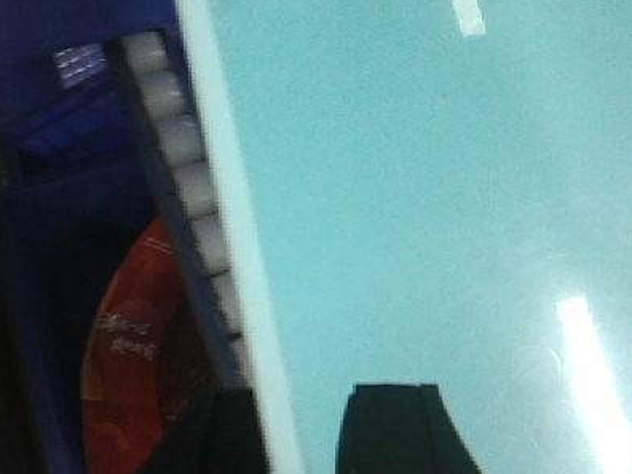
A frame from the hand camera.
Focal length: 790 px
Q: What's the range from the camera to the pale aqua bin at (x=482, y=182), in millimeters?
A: 216mm
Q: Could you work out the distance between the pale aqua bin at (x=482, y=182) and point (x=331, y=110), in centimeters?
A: 4.6cm
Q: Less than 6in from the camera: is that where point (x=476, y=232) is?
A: No
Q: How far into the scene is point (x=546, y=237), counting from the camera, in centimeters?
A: 21.4cm
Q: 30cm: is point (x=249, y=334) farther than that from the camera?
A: No
